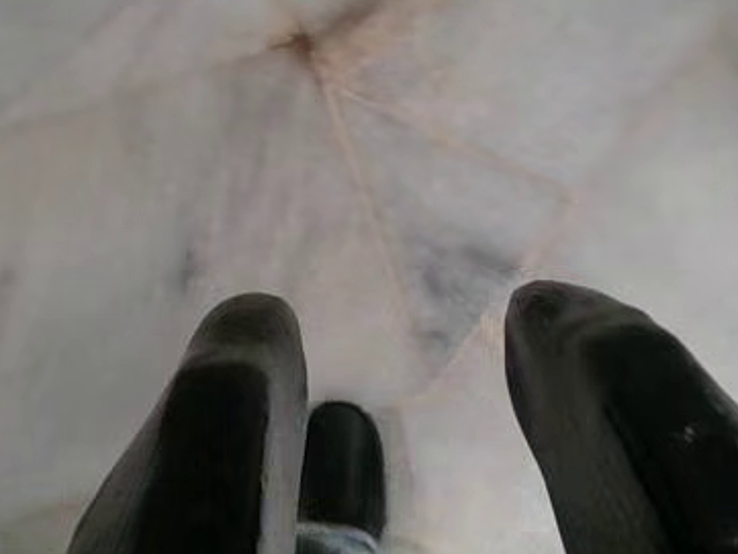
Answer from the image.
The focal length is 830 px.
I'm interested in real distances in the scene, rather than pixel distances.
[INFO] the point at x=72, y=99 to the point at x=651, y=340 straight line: 704 mm
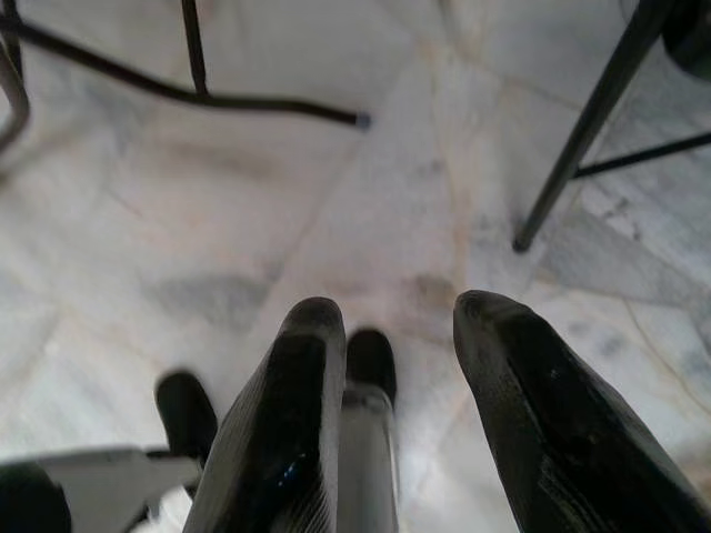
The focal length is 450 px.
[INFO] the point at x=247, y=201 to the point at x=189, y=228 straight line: 98 mm
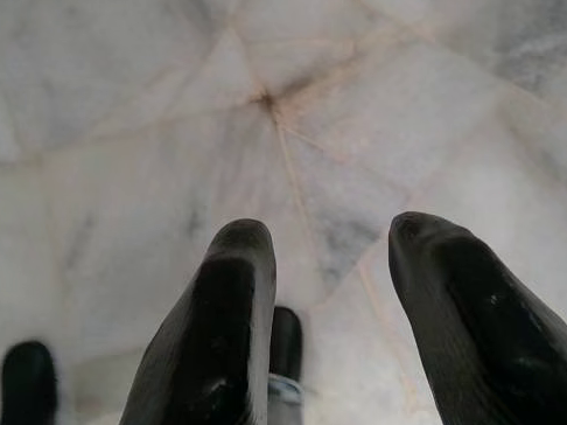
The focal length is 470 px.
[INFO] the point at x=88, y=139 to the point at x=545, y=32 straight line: 745 mm
